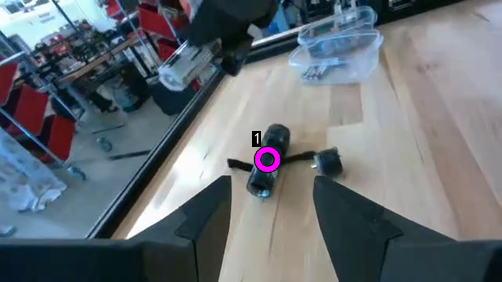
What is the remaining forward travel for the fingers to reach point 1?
157 mm
